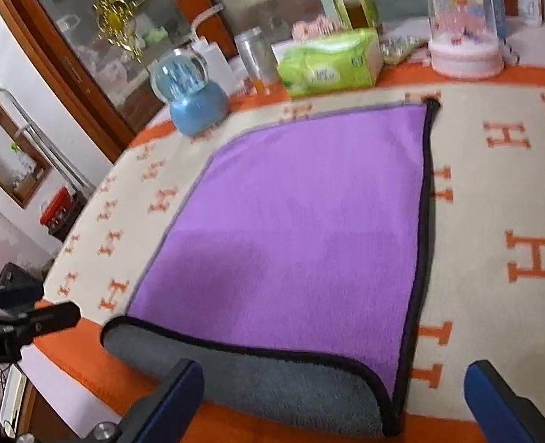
Out of point x=305, y=403 and point x=256, y=56, which is closer in?
point x=305, y=403
I need the actual distance from point x=206, y=238 to point x=365, y=309, not the on-screen one. Give it in inches. Digits only.
7.5
Distance to point x=206, y=238 exceeds distance to point x=349, y=198 by how much? Give it in inches. Digits only.
2.2
Determine the distance from point x=256, y=56 to point x=349, y=198. Give it in inches. Digits only.
13.6
Which has the lower depth value, point x=71, y=184 or point x=365, y=309?
point x=365, y=309
Depth reading at point x=456, y=73? Give it in inches. Digits only.
13.7
